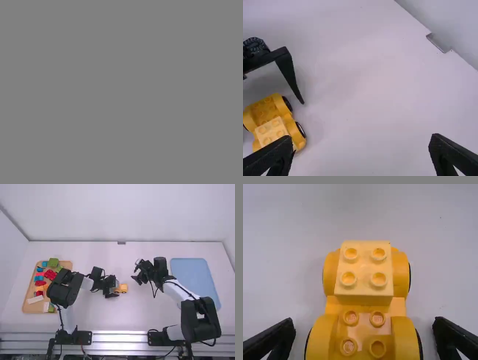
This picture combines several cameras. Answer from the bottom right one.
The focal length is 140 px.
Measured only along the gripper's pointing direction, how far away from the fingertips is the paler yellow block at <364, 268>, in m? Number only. 0.005
